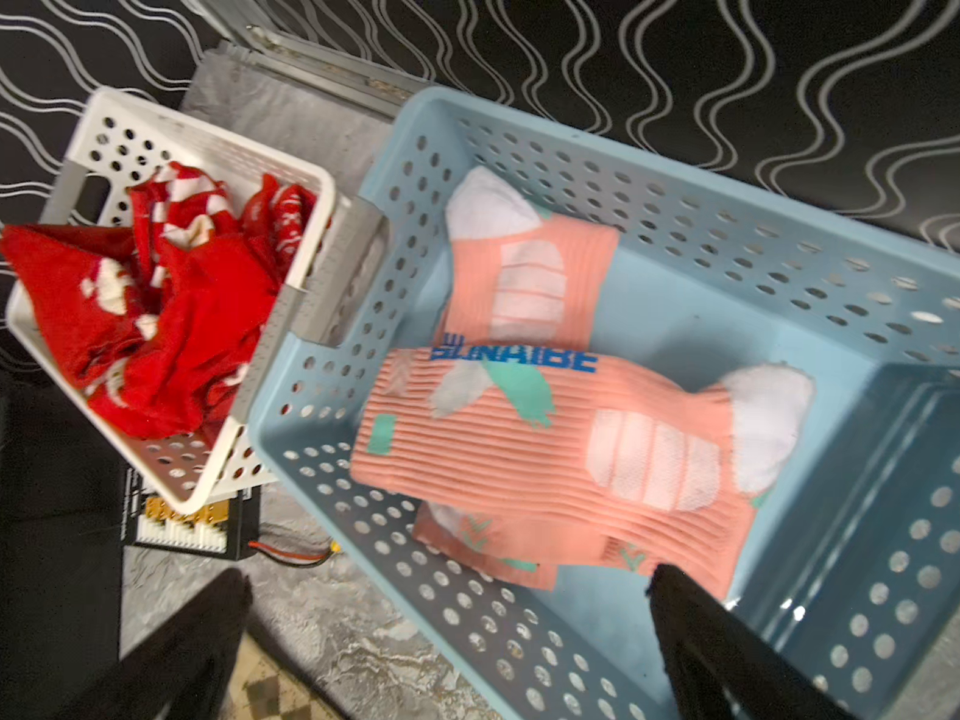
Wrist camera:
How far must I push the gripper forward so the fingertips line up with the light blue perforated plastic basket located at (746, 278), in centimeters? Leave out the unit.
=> 13
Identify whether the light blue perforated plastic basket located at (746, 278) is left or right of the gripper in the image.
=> right
